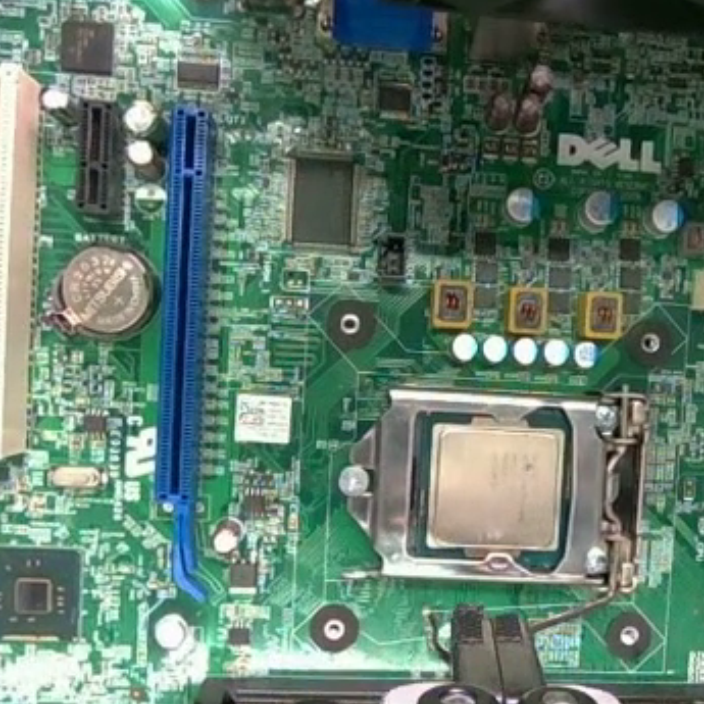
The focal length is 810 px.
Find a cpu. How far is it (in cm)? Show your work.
Location: (498, 488)
Endpoints: (431, 483), (561, 490)
Apparent span = √((561 - 431)² + (490 - 483)²) = 130 px
Actual span ≈ 3.2 cm
Distance from the camera = focal length · actual span / apparent span = 810 · 3.2 / 130 = 19.9 cm
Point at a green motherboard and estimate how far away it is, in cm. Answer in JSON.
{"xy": [415, 131], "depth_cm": 19.7}
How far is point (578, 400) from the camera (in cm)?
20.0
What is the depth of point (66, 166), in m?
0.19
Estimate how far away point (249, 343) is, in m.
0.20
